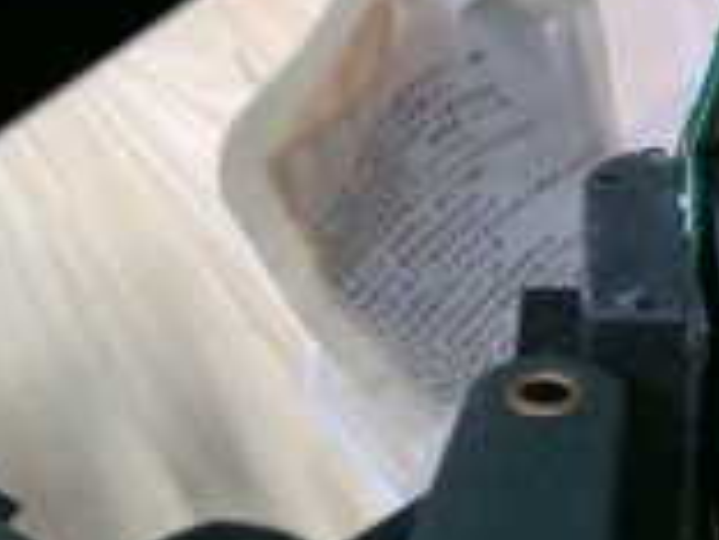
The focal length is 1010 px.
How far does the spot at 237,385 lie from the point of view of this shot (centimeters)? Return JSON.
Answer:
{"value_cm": 35.2}
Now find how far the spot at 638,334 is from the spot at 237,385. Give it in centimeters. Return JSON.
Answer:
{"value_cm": 28.7}
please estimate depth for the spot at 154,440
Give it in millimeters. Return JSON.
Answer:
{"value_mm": 354}
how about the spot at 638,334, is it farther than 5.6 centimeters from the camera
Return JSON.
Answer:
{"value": true}
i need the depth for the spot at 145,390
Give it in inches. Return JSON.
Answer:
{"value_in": 14.6}
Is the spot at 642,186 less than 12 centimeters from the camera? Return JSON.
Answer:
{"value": true}
